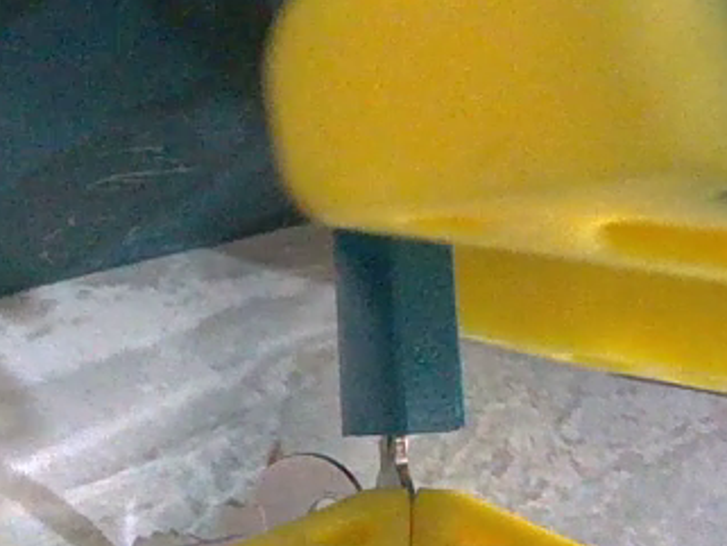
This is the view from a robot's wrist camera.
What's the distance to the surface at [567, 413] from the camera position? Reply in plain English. Estimated at 15.3 centimeters.
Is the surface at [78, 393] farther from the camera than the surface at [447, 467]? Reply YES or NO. NO.
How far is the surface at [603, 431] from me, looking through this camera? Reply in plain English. About 15.5 centimeters.
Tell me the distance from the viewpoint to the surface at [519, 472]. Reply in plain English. Around 14.1 centimeters.
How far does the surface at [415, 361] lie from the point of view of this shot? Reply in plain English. Looks like 8.5 centimeters.
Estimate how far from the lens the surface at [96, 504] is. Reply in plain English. The camera is 10.6 centimeters from the surface at [96, 504].
